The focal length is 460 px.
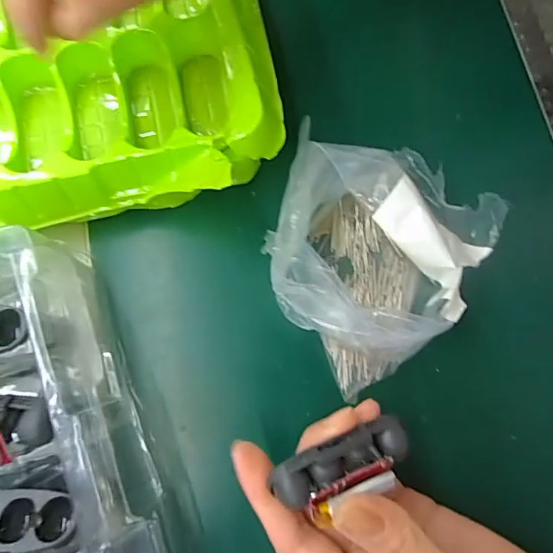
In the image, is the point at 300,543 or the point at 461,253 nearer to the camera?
the point at 300,543

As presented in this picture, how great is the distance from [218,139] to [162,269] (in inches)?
3.33

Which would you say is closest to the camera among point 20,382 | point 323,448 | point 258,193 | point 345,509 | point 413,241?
point 345,509

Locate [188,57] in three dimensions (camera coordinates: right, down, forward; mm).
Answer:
(-53, -133, 272)

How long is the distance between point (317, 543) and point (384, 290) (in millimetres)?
136

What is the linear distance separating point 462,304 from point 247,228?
130 mm

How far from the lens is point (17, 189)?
0.744ft

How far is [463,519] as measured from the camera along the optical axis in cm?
22.5

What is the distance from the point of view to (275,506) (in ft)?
0.633

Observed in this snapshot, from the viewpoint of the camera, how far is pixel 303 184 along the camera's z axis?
0.791 feet

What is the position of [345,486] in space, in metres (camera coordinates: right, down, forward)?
(0.027, 0.081, 0.179)

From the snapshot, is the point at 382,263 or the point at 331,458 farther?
the point at 382,263

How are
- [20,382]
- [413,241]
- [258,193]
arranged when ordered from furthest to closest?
[258,193], [413,241], [20,382]

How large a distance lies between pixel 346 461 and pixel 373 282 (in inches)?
4.40

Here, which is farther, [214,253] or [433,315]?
[214,253]

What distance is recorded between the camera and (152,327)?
0.851 feet

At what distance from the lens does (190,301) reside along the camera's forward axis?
0.880 ft

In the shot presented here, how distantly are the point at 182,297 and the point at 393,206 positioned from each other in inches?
5.18

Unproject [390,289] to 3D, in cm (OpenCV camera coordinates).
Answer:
(6.7, 0.8, 26.8)

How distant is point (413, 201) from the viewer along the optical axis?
0.251m

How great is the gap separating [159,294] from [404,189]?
0.152 m

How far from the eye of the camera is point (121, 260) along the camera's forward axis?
26.6 centimetres

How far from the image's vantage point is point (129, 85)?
269 mm
